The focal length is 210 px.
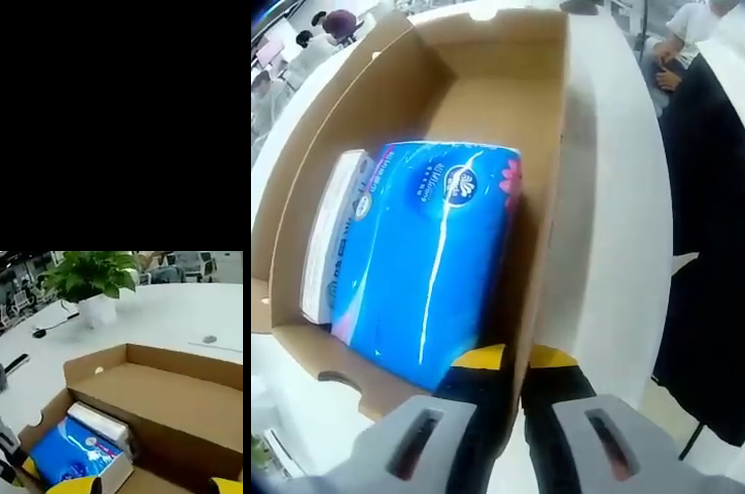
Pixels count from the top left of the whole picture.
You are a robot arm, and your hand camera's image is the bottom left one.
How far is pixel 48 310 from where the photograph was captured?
1595 millimetres

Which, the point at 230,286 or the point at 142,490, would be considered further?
the point at 230,286

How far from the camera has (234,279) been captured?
2.564 m

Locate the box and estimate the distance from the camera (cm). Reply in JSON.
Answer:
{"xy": [180, 401], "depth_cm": 27.4}

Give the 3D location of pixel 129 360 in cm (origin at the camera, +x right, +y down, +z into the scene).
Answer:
(1.7, -2.5, 43.9)

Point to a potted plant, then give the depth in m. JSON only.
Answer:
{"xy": [95, 270], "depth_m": 0.675}

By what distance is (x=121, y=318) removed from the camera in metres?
0.825

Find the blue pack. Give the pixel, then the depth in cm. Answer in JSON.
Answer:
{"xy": [71, 447], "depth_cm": 27.6}

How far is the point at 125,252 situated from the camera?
2.254 feet

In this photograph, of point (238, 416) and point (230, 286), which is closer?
point (238, 416)

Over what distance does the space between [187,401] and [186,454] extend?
0.075 meters

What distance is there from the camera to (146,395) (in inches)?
11.68

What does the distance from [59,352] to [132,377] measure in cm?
46.5

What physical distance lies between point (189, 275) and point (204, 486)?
3.279 metres

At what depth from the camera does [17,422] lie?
0.475 metres

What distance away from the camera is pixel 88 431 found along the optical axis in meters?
0.294

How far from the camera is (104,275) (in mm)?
678

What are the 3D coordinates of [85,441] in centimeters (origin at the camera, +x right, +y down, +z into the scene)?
(-5.1, 9.4, 27.8)

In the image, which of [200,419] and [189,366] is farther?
[189,366]

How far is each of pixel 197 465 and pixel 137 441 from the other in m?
0.088
